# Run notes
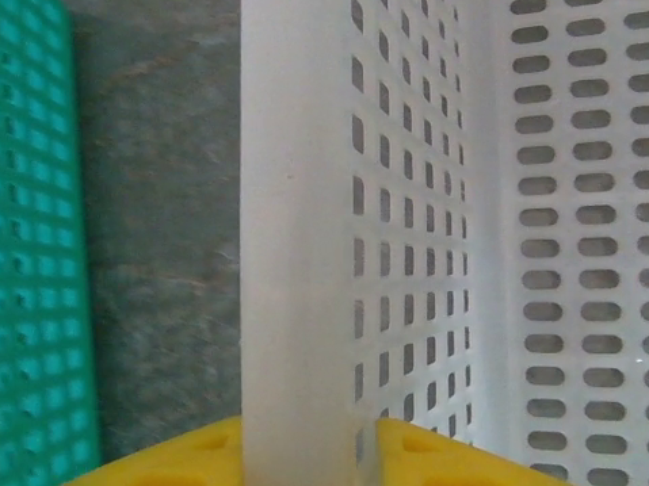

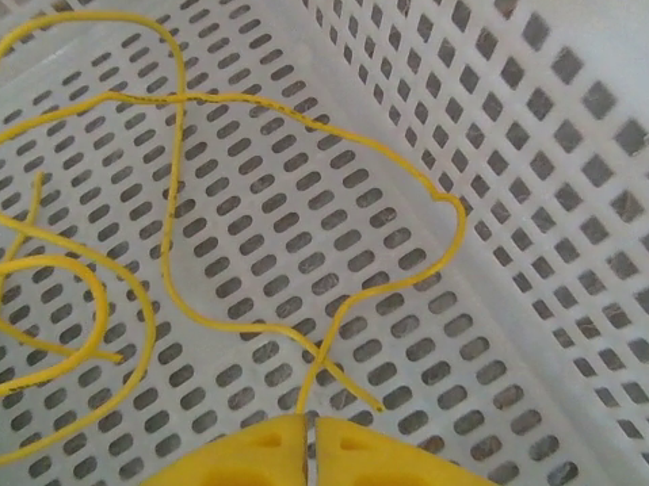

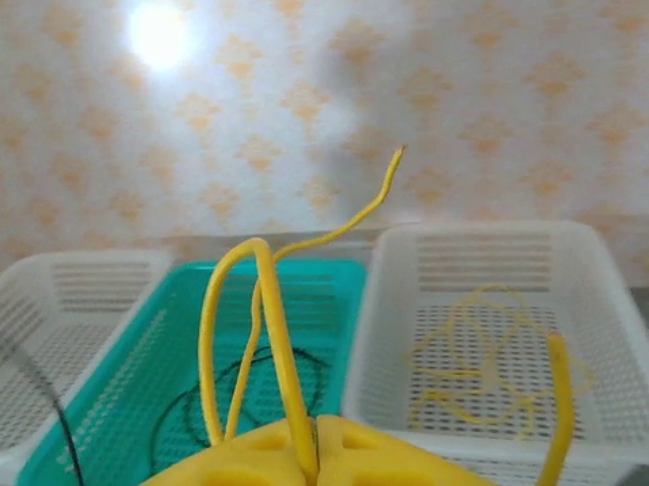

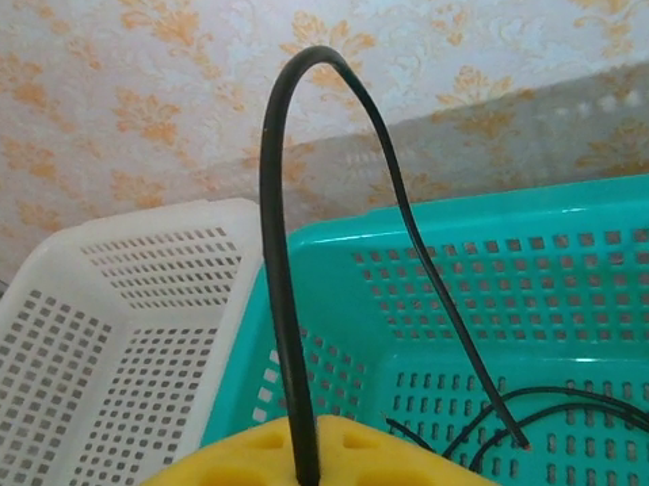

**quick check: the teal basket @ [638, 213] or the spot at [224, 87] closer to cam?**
teal basket @ [638, 213]

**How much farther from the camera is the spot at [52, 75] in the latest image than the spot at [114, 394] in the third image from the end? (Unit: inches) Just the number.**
6.1

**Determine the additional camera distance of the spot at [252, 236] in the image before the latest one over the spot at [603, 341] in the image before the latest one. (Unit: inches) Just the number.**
8.6

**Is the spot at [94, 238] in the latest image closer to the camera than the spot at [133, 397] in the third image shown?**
yep

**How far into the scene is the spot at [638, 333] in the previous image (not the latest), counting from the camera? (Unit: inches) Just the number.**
19.0

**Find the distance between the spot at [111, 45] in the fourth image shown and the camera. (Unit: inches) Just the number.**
12.6

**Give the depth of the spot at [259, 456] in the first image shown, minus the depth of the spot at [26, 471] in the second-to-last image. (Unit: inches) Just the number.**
-14.6

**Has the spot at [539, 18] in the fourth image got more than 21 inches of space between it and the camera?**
nope

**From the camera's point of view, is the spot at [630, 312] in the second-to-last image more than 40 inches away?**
nope

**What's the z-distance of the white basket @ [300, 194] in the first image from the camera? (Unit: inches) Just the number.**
3.0

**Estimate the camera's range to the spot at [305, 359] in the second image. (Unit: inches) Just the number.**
7.5

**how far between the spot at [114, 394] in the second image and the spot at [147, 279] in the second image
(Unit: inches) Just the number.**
1.7

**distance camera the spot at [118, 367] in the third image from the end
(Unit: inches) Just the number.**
7.8

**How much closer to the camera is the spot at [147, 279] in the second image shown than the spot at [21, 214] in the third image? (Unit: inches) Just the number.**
23.4

